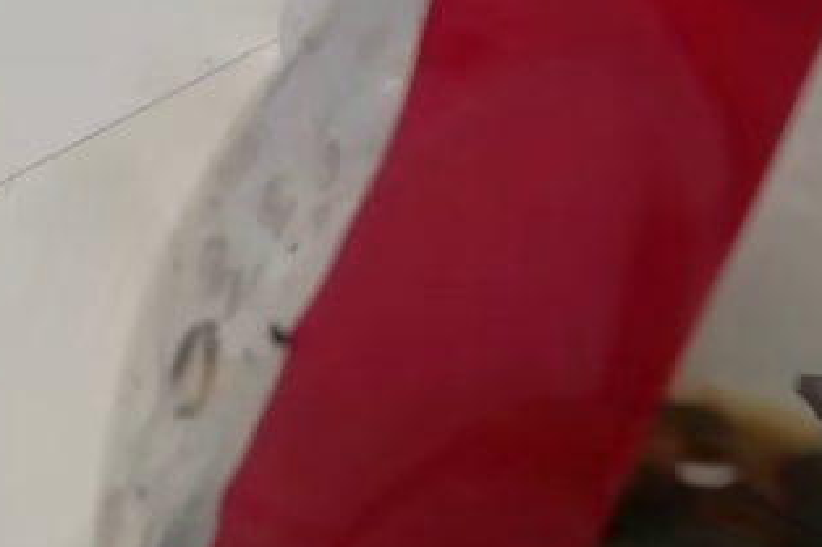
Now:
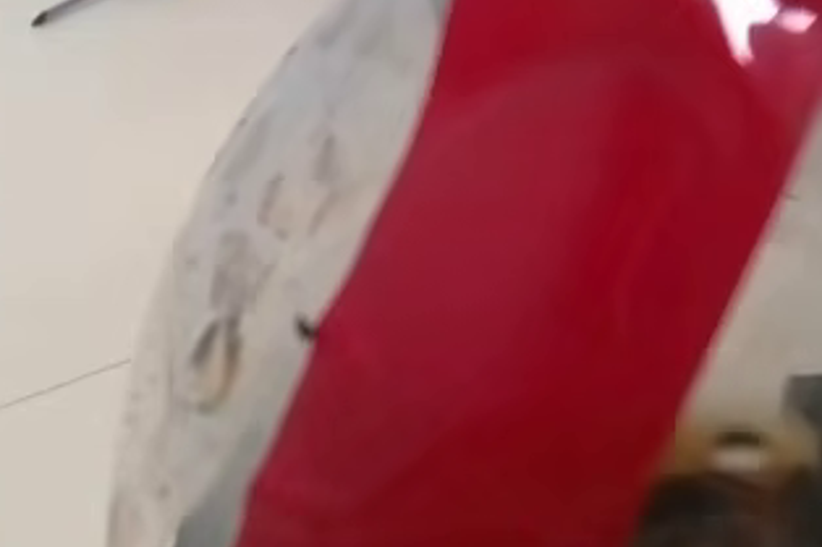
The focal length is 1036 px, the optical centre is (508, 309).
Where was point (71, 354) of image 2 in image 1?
out of view
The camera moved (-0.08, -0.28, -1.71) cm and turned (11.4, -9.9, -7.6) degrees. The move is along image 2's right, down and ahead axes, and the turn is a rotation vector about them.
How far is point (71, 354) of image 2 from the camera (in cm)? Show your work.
Same point in image 1: out of view, so can't triangulate
Depth by eye ~ 33.4 cm
